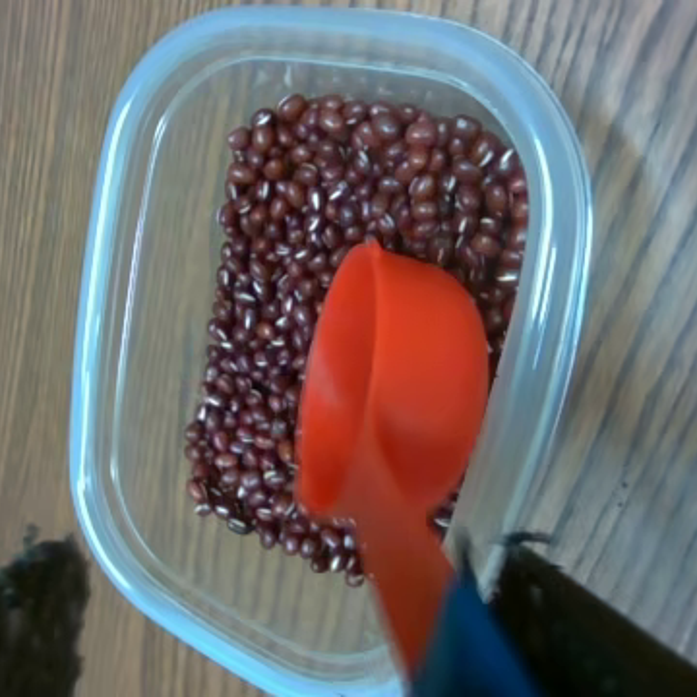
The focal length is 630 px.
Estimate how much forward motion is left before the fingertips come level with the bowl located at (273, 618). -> roughly 53 mm
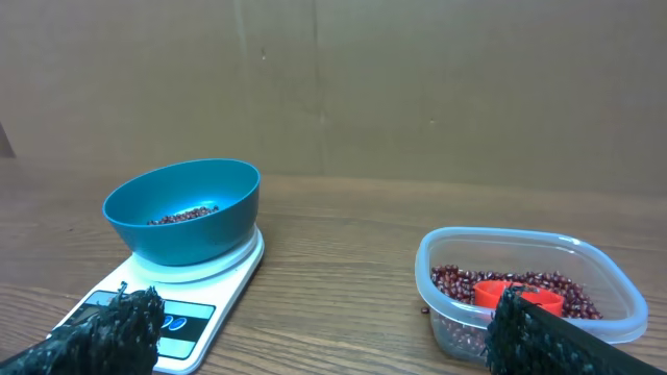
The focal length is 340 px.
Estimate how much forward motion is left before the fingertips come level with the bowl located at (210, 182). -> roughly 349 mm
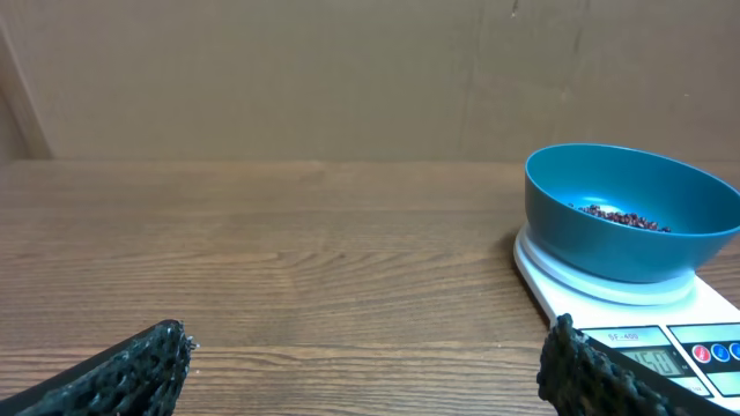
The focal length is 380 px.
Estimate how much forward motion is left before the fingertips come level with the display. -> roughly 124 mm
